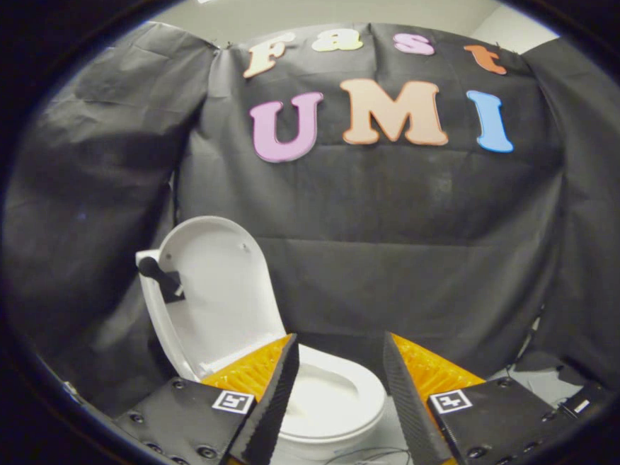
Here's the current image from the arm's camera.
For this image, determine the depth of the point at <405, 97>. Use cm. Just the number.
58.7
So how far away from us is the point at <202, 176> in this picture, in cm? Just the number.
86.5
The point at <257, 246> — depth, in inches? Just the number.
25.0
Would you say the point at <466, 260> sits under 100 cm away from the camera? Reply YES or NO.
YES
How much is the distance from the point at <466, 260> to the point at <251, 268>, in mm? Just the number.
650
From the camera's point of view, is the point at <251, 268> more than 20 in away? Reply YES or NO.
YES
